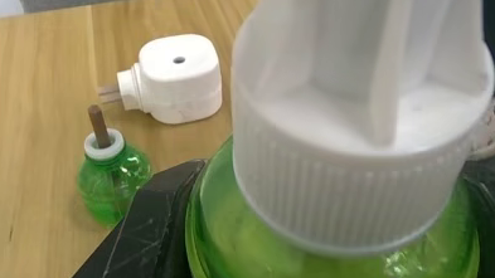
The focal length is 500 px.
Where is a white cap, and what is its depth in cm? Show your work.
Location: (330, 67)
Endpoints: (239, 33), (484, 45)
Size in the image = sqrt((484 - 239)**2 + (45 - 33)**2) = 245 px
True size ~ 2.9 cm
Depth = focal length * true size / size in the image = 500 * 2.9 / 245 = 5.9 cm
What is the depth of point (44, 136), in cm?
35.2
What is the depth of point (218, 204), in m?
0.07
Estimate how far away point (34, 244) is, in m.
0.28
